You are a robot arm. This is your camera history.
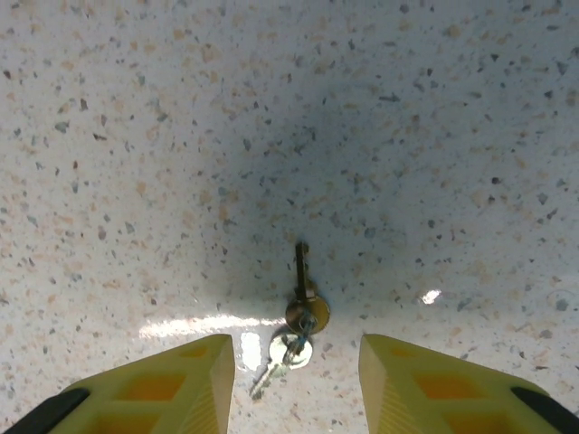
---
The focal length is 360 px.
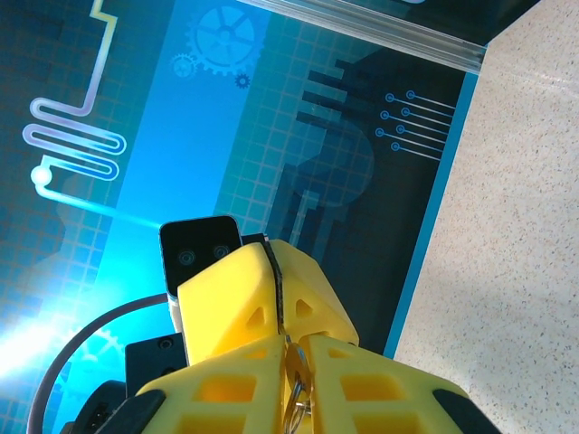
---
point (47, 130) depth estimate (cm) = 69.4
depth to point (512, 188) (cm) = 44.7
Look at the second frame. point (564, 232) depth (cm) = 34.6
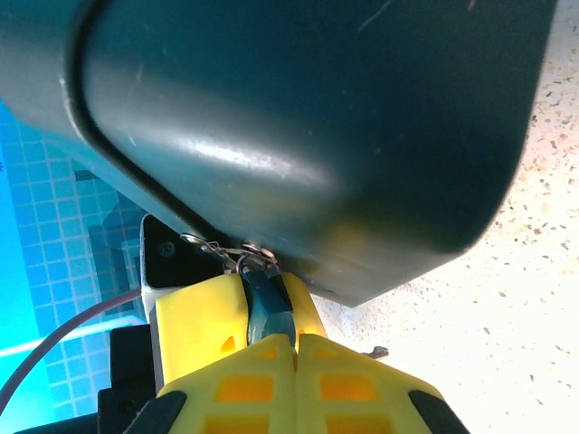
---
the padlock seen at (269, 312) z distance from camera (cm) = 10.1
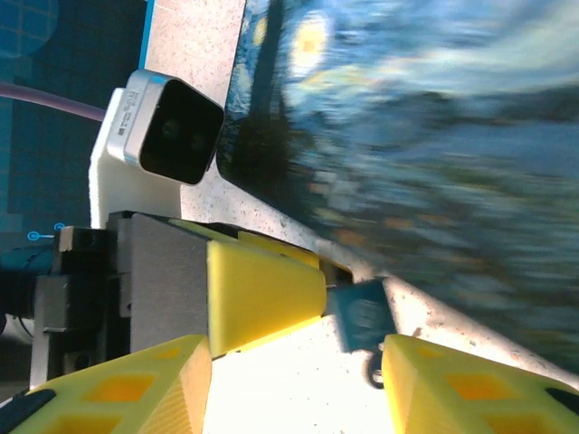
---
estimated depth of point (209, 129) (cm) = 17.7
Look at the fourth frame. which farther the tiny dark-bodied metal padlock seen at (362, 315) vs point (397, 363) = tiny dark-bodied metal padlock seen at (362, 315)
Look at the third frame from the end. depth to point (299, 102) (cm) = 71.9
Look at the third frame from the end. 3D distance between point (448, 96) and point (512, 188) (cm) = 35.4
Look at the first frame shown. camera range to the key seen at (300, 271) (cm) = 10.8
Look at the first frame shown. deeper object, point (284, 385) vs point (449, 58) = point (284, 385)
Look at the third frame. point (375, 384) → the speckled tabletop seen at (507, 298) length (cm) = 14.8
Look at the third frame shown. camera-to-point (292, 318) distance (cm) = 10.3
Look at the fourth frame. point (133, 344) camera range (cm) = 11.6
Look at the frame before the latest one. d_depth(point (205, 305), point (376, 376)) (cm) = 4.2
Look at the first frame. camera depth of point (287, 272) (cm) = 11.0
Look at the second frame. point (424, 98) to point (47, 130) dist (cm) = 76.1
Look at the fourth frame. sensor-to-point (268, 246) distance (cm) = 16.3
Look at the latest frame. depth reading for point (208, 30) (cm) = 38.3
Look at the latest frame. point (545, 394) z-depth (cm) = 6.1
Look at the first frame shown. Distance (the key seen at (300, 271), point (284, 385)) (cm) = 4.1
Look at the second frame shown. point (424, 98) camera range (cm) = 72.4
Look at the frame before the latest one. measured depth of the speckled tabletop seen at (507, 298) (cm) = 18.0
